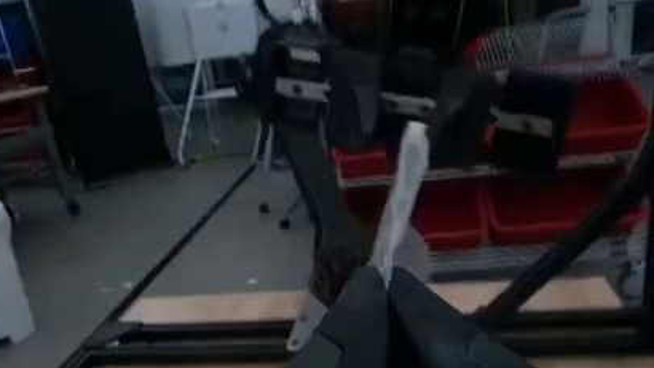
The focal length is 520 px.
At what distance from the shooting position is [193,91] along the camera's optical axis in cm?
478.7

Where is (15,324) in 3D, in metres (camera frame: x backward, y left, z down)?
(-2.290, 1.386, 0.625)

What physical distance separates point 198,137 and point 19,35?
1.632 meters

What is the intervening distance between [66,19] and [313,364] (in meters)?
4.782

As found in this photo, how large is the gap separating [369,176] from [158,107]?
3.250 metres

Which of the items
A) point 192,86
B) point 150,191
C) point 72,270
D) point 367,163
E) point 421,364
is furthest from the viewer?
point 192,86

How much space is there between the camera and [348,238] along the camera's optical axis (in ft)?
1.984

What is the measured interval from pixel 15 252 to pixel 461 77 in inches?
143.31

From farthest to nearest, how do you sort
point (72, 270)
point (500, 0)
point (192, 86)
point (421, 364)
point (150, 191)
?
1. point (192, 86)
2. point (150, 191)
3. point (72, 270)
4. point (500, 0)
5. point (421, 364)

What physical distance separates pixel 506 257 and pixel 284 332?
4.809ft

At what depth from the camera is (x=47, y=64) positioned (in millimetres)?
4116

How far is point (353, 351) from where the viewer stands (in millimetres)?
67

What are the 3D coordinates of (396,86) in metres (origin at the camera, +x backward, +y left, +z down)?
(-0.322, -0.043, -0.060)

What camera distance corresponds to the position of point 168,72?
15.897ft

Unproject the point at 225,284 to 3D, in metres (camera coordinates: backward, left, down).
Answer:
(-2.525, 0.493, 0.493)

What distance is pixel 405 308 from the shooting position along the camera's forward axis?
83 millimetres

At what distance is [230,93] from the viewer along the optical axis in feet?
15.897

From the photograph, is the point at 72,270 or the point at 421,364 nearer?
the point at 421,364

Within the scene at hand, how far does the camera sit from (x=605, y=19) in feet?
6.609

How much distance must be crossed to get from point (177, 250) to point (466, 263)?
5.505 feet

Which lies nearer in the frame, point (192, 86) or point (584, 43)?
point (584, 43)

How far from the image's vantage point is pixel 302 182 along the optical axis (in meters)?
0.634

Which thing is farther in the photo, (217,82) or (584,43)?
(217,82)
